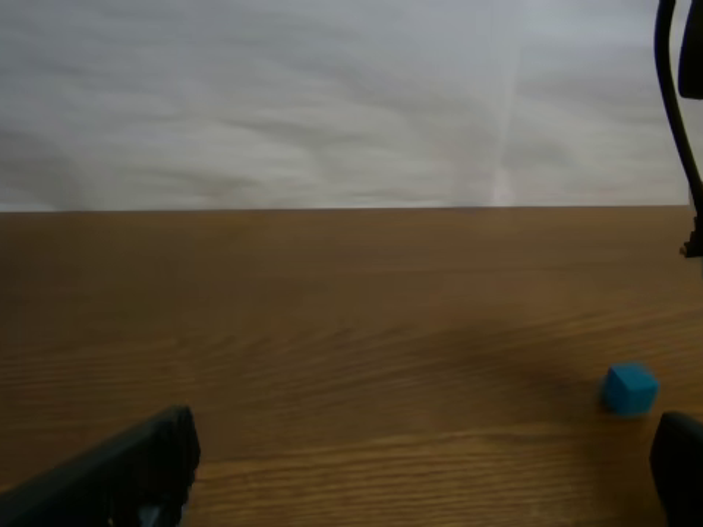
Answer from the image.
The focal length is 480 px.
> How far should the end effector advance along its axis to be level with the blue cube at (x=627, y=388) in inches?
7.8 inches
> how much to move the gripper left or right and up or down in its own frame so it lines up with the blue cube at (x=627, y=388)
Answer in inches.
right 5.7 inches and down 6.2 inches
